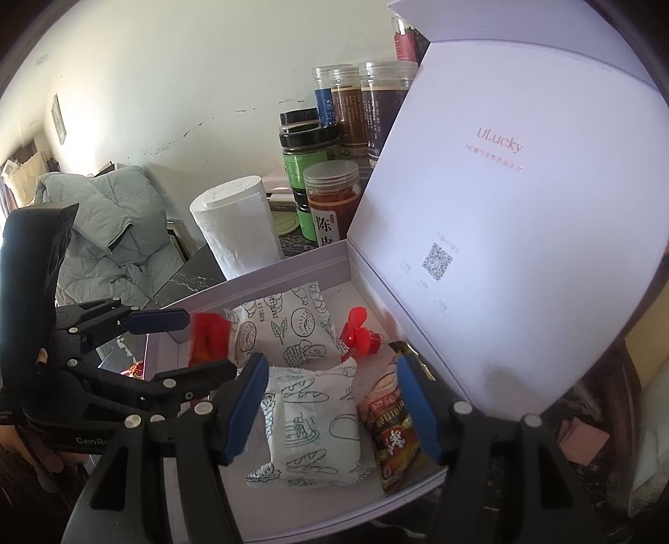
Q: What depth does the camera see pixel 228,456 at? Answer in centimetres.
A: around 6.1 centimetres
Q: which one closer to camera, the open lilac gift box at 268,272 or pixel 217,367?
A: pixel 217,367
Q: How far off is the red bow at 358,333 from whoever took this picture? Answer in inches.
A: around 8.1 inches
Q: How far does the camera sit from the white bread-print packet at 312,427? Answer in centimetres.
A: around 13.6 centimetres
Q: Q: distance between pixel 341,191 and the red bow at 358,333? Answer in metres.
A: around 0.142 metres
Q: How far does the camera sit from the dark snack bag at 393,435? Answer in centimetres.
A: around 13.0 centimetres
